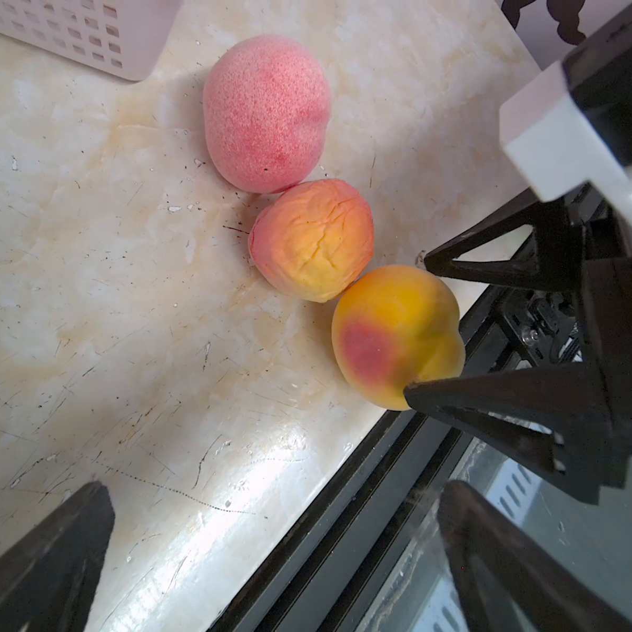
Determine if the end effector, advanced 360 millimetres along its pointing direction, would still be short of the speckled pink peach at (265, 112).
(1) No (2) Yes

(1) No

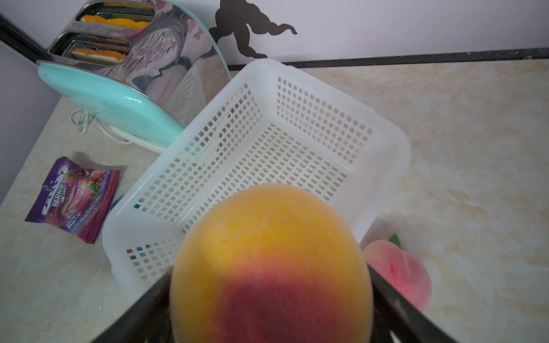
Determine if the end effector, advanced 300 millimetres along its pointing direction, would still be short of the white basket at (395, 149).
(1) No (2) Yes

(1) No

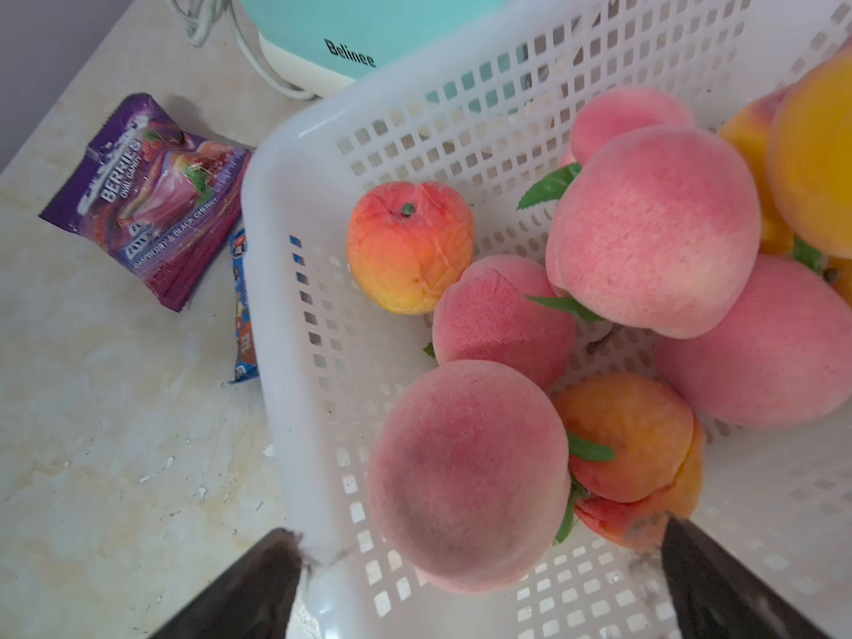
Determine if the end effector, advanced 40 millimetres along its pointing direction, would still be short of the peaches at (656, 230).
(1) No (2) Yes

(2) Yes

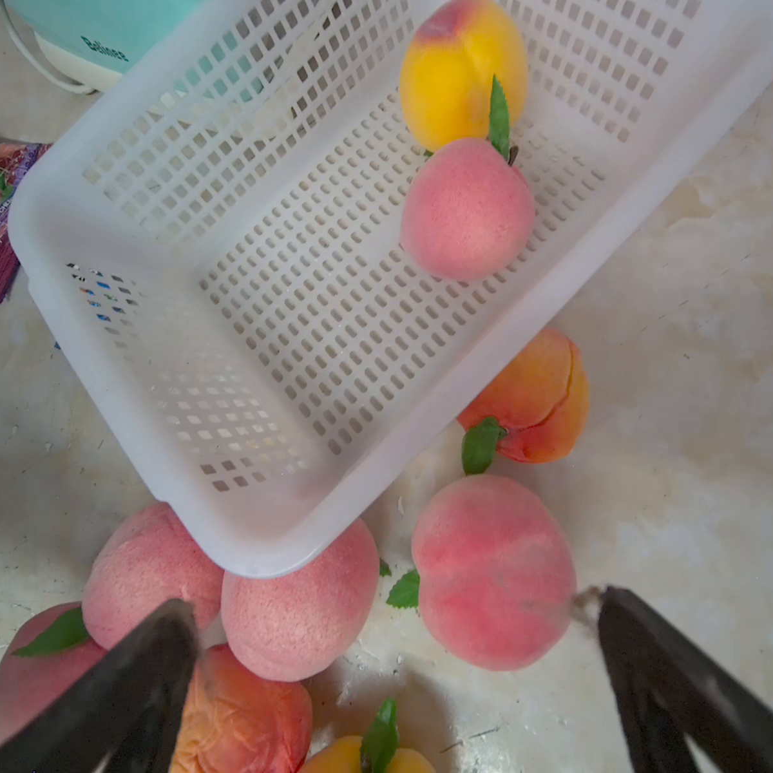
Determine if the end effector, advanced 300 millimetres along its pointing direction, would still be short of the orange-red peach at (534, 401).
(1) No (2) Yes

(1) No

